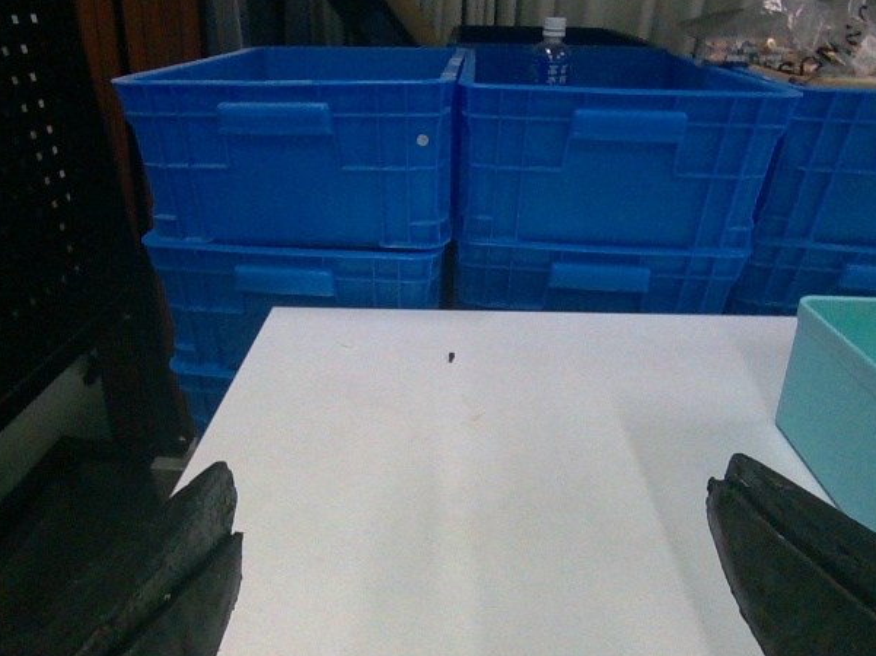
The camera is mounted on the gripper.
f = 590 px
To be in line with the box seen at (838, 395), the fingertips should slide 24.8 cm right.
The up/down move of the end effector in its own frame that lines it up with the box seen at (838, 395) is 14.8 cm down.
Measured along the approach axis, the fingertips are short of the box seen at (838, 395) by 21.9 cm.
